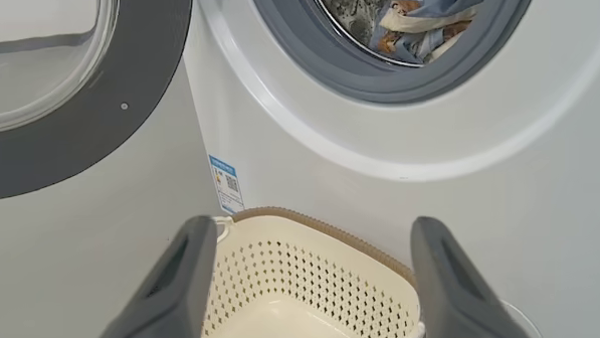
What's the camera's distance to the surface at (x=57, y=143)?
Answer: Seen from the camera, the surface at (x=57, y=143) lies at a depth of 51.2 cm.
